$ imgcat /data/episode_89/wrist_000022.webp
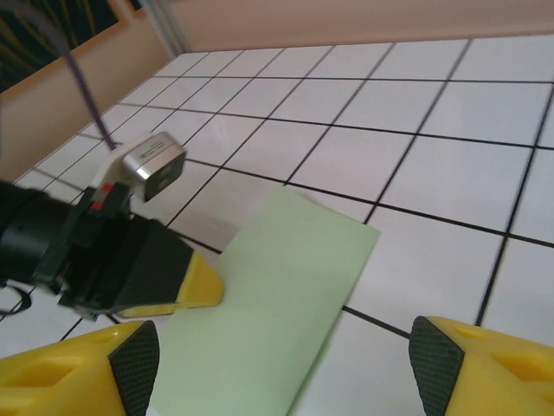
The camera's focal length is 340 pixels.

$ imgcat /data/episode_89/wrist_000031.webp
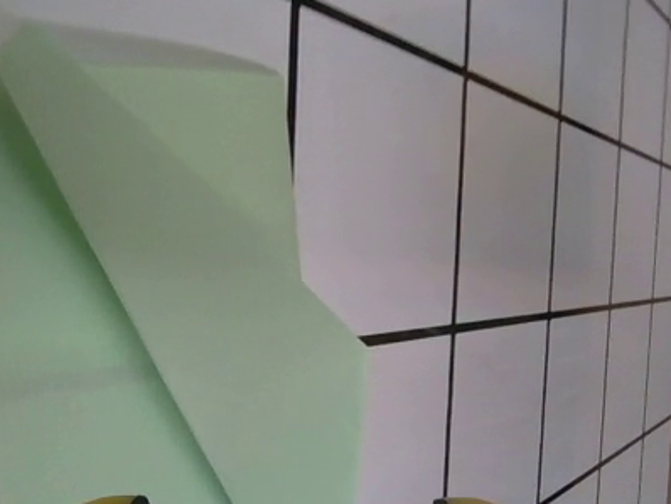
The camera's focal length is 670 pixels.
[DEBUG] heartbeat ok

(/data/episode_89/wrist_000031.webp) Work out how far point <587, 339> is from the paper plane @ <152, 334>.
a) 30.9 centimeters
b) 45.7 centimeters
a) 30.9 centimeters
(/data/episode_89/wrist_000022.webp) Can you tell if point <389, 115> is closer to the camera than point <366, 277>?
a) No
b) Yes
a) No
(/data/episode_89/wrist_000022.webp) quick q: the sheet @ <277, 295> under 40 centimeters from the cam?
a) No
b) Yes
b) Yes
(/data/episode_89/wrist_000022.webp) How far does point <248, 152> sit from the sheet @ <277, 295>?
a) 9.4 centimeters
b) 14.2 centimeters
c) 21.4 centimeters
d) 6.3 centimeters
c) 21.4 centimeters
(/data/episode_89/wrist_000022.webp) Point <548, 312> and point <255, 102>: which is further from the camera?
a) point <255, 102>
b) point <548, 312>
a) point <255, 102>
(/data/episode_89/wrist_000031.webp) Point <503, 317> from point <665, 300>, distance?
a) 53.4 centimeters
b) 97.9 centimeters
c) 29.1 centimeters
c) 29.1 centimeters
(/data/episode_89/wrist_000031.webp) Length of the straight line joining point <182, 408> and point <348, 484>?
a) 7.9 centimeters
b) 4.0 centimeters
a) 7.9 centimeters
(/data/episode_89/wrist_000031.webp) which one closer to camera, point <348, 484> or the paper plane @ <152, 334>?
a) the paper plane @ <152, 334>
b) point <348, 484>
a) the paper plane @ <152, 334>
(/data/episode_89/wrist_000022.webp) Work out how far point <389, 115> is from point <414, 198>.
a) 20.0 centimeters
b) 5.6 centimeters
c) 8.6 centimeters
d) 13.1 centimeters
d) 13.1 centimeters
